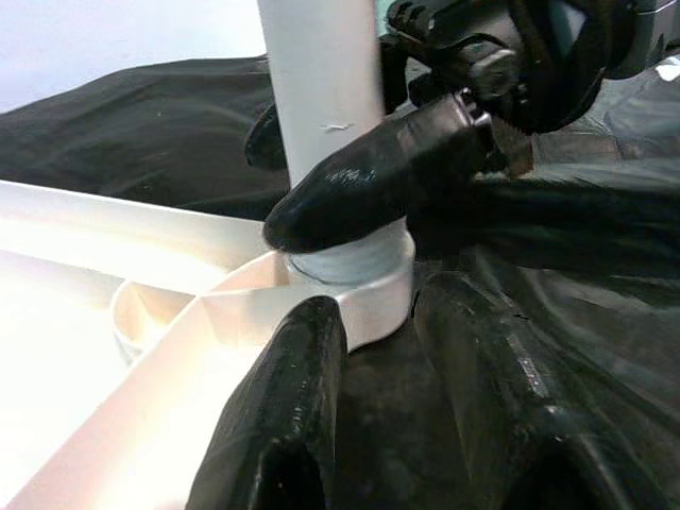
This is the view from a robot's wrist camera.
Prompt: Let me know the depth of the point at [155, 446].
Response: Estimated at 12.0cm.

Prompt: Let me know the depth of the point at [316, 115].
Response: Estimated at 11.6cm.

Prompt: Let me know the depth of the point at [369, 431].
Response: Estimated at 13.6cm.

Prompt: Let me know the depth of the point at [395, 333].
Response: Estimated at 16.7cm.

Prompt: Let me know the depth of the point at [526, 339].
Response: Estimated at 6.8cm.

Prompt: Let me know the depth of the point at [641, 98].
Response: Estimated at 30.8cm.

